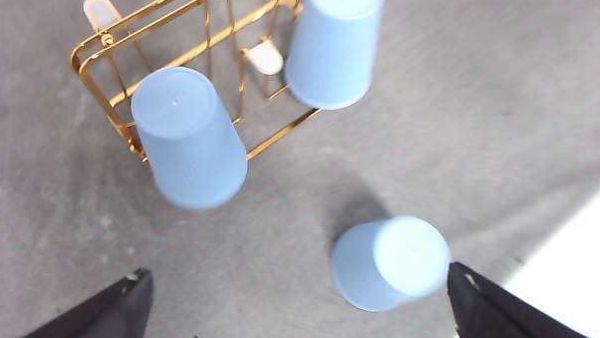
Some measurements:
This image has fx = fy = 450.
> Which way should I jog the tool to line it up with the outer cup @ [192, 145], left or right? Reply in plain English.
Left, that's it.
> How much does the wrist need to advance for the fingertips to be even with the outer cup @ [192, 145]? Reply in plain English.
19.0 cm or so.
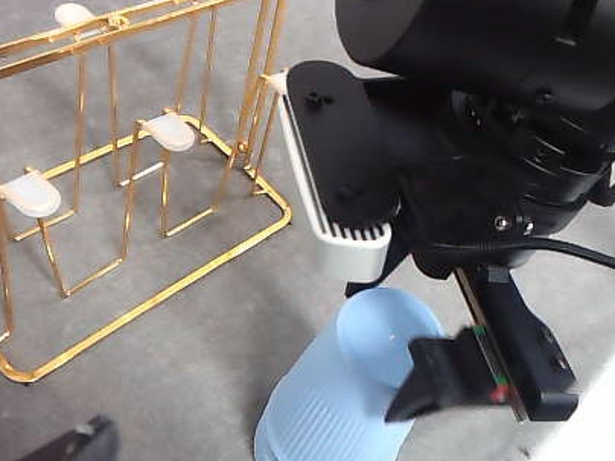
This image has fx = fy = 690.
> Which way should I jog the tool to line it up with the outer cup, left or right? Reply in plain English.
Left, that's it.
> How much does the wrist need to advance for the fingertips to be even with the outer cup? Reply in plain English.
20.2 cm or so.
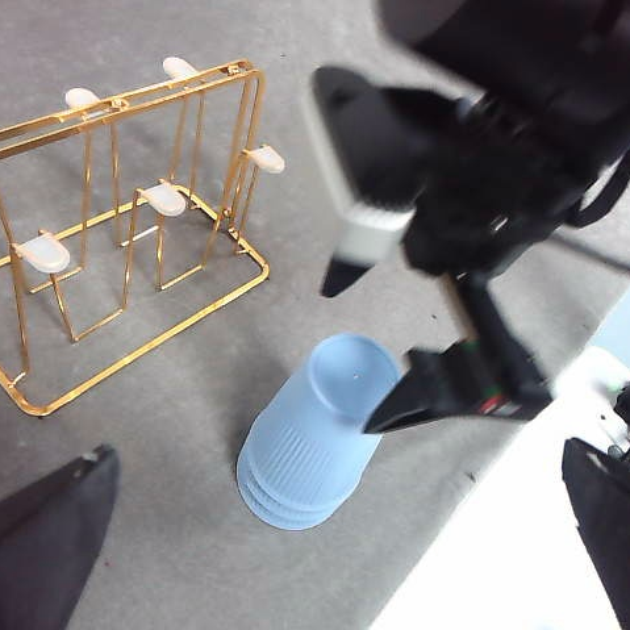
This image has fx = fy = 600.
> Which way should I jog the tool to line it up with the outer cup, left or right? Reply in plain English.
Left, that's it.
> How much does the wrist need to advance for the fingertips to be even with the outer cup? Reply in plain English.
19.4 cm or so.
